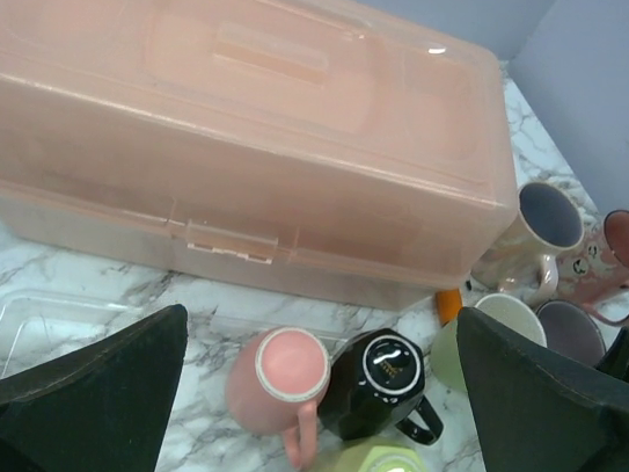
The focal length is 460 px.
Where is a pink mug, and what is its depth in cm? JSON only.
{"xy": [280, 375], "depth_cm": 33.2}
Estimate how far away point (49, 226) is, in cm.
38.0
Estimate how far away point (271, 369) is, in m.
0.332
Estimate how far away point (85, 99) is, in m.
0.266
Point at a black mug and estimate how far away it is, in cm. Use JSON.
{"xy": [378, 376], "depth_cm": 34.5}
